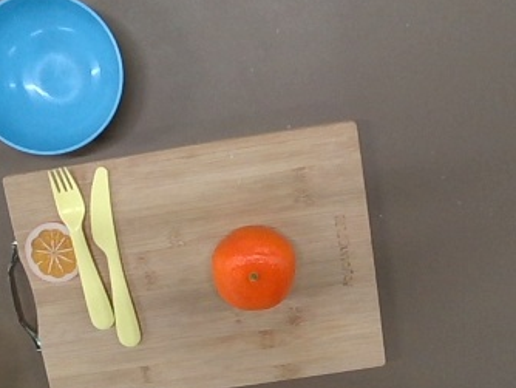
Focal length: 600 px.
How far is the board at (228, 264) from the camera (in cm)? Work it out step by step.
Actual size ≈ 32.2 cm
Endpoints: (33, 293), (371, 243)
Apparent size = √((371 - 33)² + (293 - 243)²) = 342 px
Distance from the camera = focal length · actual size / apparent size = 600 · 32.2 / 342 = 56.5 cm
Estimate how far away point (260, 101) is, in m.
0.55
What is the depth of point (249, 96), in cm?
54.8
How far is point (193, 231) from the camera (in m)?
0.56
